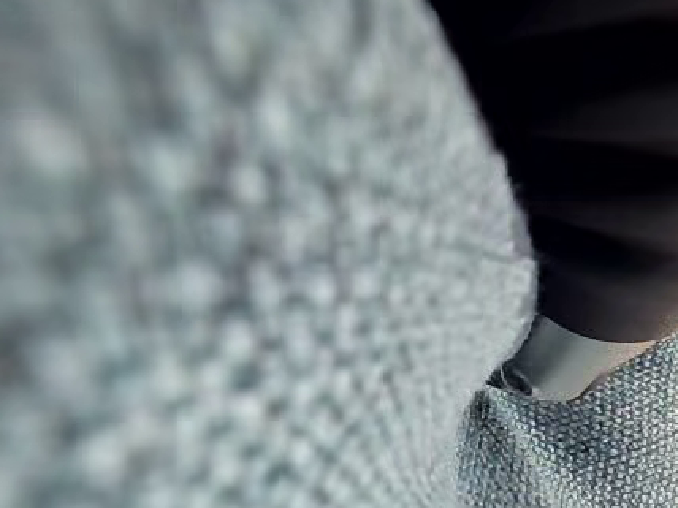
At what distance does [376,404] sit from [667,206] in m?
0.052

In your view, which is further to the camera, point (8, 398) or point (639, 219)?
point (639, 219)

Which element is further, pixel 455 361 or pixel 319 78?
pixel 455 361

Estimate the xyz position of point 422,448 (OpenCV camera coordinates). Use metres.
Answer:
(0.013, 0.030, 0.071)

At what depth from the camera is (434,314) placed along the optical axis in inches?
2.81

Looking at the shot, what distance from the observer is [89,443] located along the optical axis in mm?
49

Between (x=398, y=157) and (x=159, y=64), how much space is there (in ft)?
0.091

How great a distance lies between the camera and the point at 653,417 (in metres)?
0.093

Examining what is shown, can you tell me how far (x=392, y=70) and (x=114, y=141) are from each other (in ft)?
0.103

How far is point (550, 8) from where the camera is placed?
6.2cm

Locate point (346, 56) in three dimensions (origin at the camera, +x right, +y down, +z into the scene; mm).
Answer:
(1, -22, 56)

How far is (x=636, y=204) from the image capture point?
6.9 cm

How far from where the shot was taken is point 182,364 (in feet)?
0.169

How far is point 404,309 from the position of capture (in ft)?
0.219

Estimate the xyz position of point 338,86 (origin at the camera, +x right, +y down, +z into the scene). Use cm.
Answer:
(0.0, -1.8, 5.6)

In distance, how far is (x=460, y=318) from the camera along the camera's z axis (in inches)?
2.99

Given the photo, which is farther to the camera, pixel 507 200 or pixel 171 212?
pixel 507 200

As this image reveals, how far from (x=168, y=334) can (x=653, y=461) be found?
9.8cm

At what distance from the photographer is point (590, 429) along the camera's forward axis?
0.095 meters

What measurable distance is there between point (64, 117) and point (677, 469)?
0.118 metres
